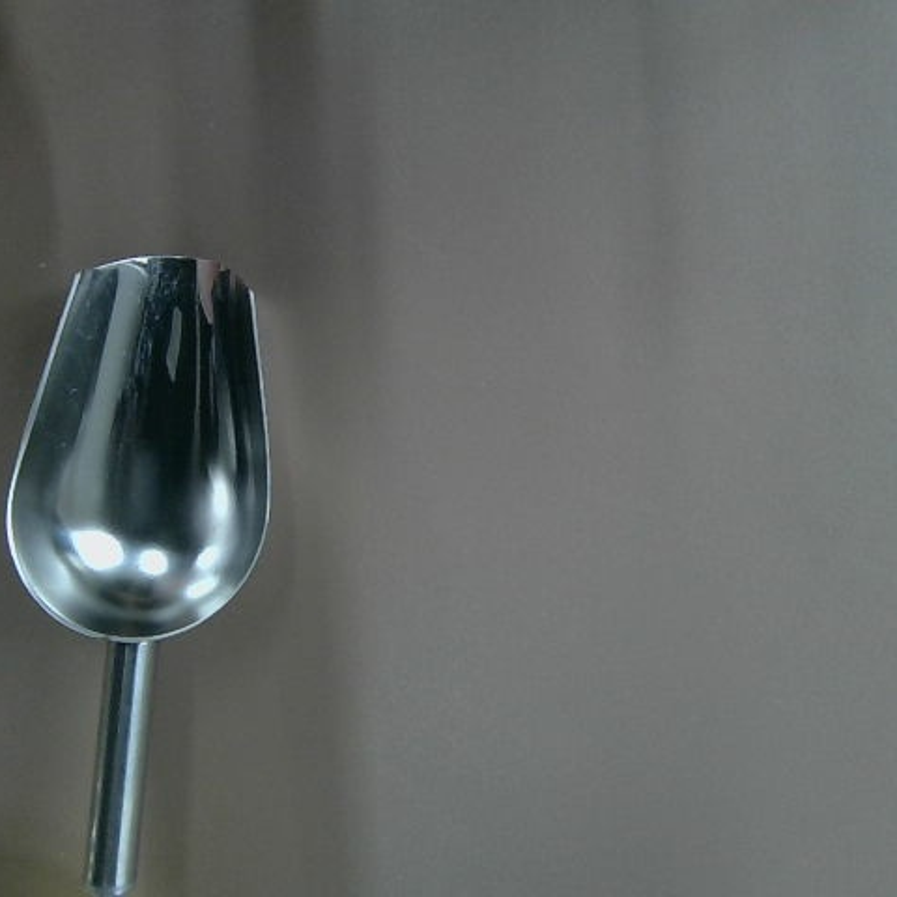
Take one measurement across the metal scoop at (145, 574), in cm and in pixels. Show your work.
Actual size ≈ 8.6 cm
Endpoints: (10, 539), (230, 597)
Size in pixels = sqrt((230 - 10)^2 + (597 - 539)^2) = 228 px
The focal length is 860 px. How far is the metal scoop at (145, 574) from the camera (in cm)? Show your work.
Depth = focal length * actual size / size in pixels = 860 * 8.6 / 228 = 32.4 cm
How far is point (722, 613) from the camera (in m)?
0.360
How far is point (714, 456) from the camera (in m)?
0.354
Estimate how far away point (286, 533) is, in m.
0.363
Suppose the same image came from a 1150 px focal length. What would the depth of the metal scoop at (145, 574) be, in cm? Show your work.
Depth = focal length * actual size / size in pixels = 1150 * 8.6 / 228 = 43.4 cm
